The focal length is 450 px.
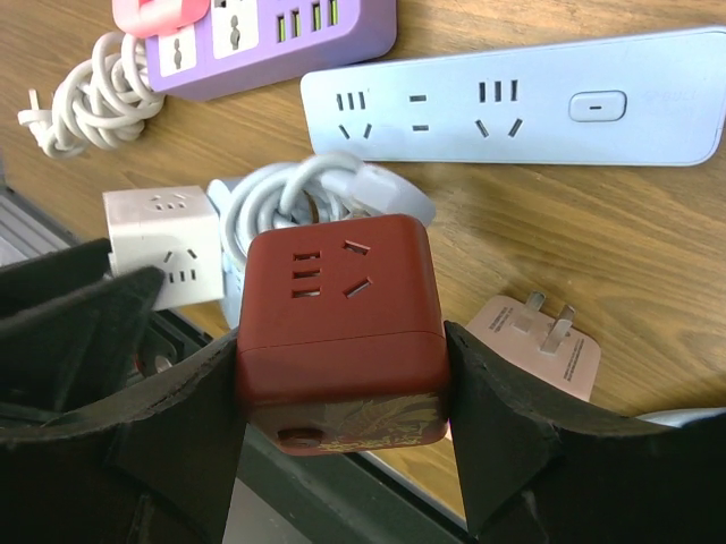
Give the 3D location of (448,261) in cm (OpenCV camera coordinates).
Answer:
(4.5, -0.8, 24.4)

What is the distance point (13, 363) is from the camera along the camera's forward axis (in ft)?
0.633

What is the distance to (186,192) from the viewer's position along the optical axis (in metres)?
0.280

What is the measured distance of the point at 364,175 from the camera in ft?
0.567

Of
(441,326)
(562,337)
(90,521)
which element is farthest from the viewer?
(562,337)

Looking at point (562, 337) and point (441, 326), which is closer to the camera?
point (441, 326)

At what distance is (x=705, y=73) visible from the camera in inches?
5.41

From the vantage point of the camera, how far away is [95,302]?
0.214 meters

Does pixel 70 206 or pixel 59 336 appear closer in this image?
pixel 59 336

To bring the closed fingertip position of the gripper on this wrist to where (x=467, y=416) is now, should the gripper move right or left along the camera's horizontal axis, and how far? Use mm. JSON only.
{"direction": "right", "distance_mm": 31}

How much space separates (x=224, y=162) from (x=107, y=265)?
105mm

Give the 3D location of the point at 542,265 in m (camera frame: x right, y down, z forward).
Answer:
(0.086, -0.005, 0.217)

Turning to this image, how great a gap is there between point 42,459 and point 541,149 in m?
0.175

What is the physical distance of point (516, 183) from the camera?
0.691 ft

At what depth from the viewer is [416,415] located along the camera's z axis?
119mm

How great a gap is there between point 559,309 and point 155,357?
39.3 centimetres

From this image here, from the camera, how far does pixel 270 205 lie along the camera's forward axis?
0.603 ft

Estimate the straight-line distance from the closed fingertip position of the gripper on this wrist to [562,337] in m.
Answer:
0.099

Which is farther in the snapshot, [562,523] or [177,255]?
[177,255]

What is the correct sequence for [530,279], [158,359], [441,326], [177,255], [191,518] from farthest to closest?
1. [158,359]
2. [177,255]
3. [530,279]
4. [441,326]
5. [191,518]

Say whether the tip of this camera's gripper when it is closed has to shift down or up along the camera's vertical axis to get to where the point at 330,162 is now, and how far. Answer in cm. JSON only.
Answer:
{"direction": "up", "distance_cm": 6.3}

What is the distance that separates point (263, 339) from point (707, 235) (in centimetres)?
17.6

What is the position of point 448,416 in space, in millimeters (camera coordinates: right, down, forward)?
(24, 40, 127)

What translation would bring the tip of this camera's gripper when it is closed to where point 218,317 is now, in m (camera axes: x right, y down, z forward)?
(-0.119, 0.017, 0.228)

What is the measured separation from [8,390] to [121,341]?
4.8 cm

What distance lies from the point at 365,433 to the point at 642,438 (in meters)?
0.093

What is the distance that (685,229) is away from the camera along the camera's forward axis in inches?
7.08
